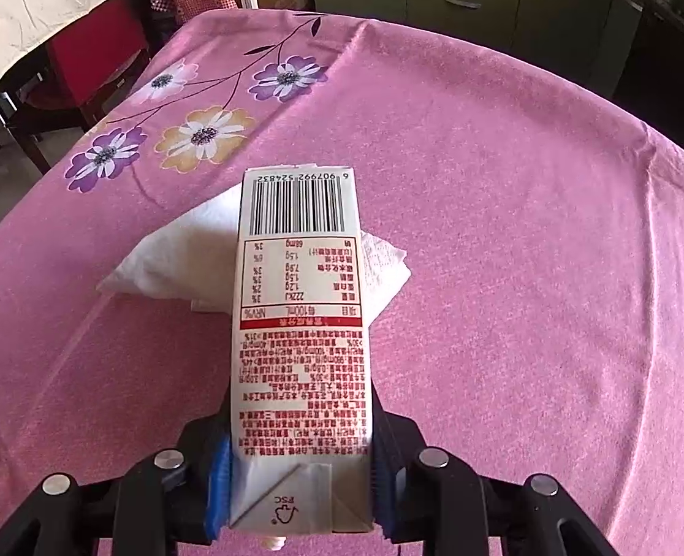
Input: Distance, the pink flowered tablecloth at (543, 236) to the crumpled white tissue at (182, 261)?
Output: 18.5 centimeters.
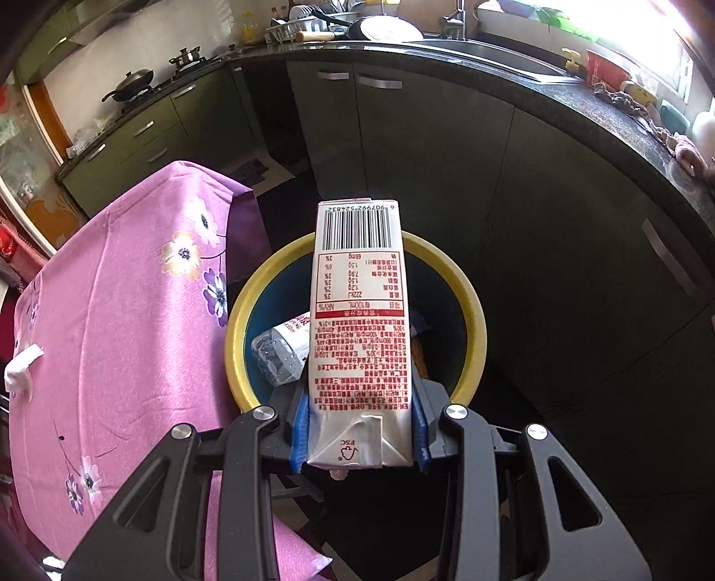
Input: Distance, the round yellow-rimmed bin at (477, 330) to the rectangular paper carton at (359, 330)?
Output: 15.6 centimeters.
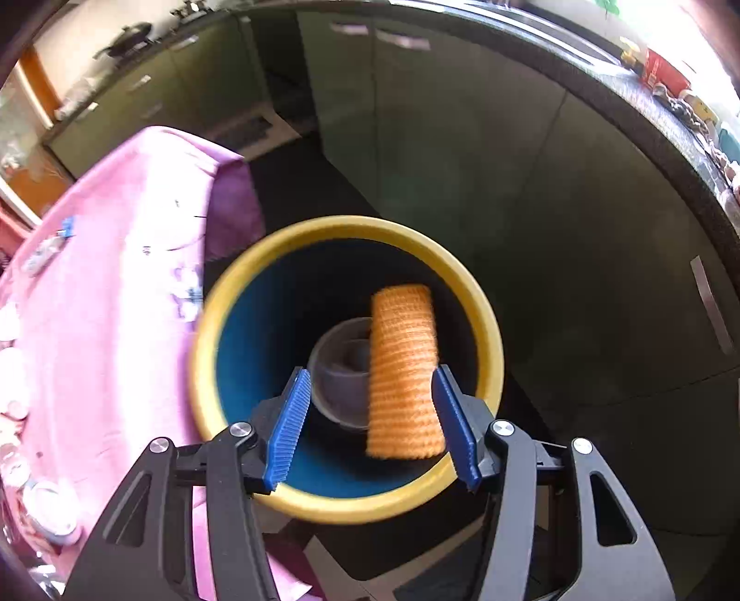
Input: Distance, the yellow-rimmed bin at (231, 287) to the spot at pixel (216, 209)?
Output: 30.3 centimeters.
